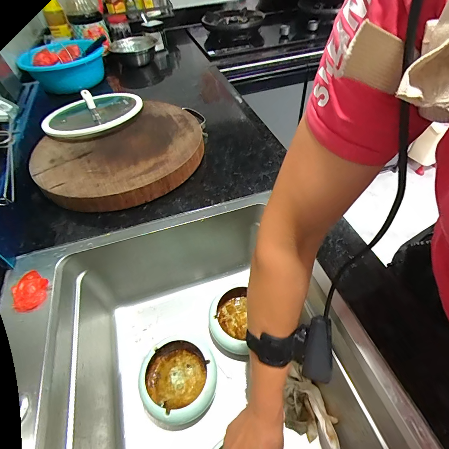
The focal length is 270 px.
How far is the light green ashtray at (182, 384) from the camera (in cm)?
46.6
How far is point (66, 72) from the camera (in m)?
0.840
